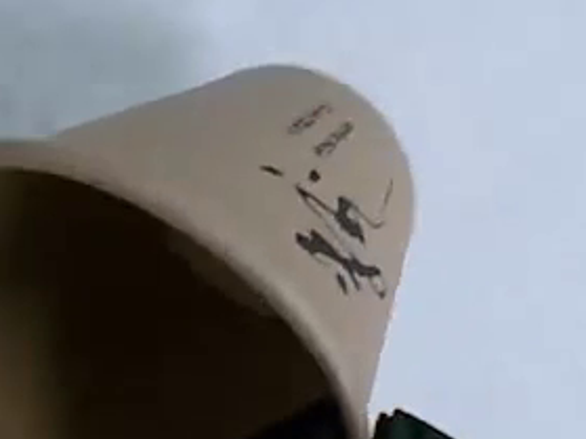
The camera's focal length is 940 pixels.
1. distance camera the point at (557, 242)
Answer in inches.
10.8 inches
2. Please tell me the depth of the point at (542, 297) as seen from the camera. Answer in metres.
0.270 metres
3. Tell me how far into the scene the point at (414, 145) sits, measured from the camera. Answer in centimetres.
25.5 centimetres
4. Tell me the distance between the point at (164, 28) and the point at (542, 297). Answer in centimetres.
12.7 centimetres
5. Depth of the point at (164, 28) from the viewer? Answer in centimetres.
22.8 centimetres
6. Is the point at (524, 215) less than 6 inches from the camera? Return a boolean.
false
